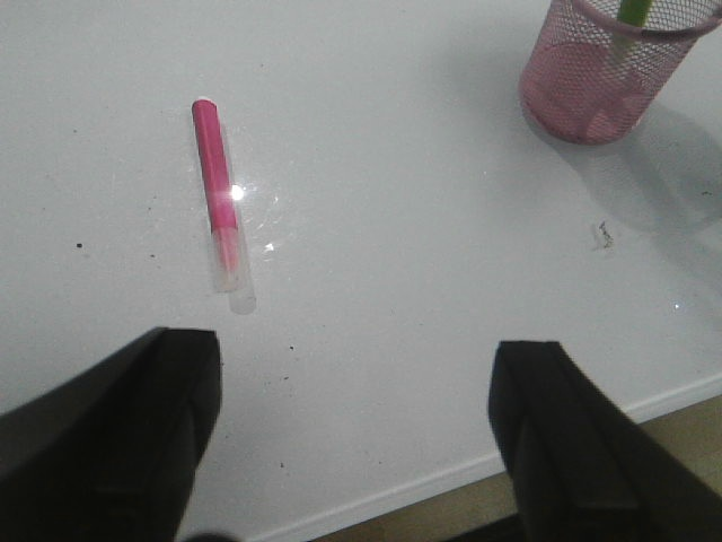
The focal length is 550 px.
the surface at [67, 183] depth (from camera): 351 millimetres
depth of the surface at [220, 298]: 321 millimetres
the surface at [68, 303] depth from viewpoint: 320 millimetres
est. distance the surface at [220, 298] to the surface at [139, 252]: 59 millimetres
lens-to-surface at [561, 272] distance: 327 millimetres
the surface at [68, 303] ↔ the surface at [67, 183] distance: 80 millimetres
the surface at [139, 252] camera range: 333 millimetres
